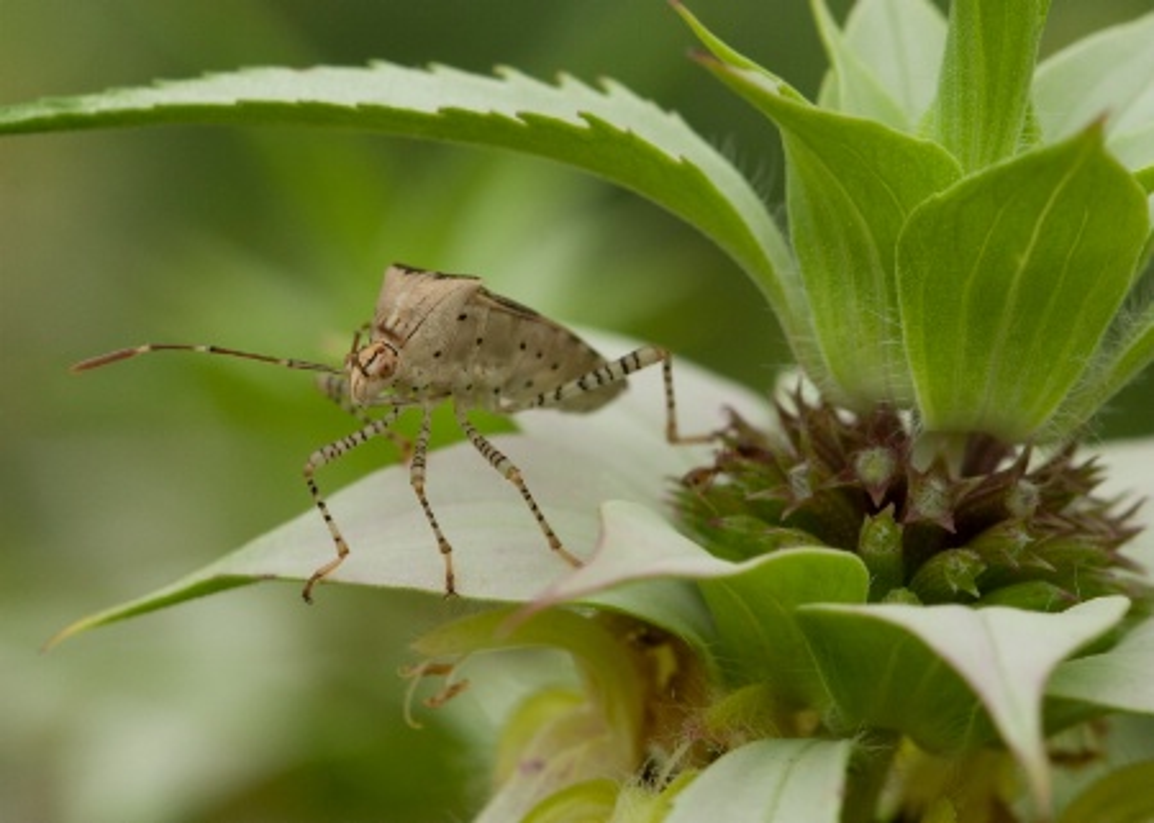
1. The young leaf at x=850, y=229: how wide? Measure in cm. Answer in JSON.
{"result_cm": 0.6}
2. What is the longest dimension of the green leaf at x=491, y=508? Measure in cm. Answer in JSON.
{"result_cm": 2.8}
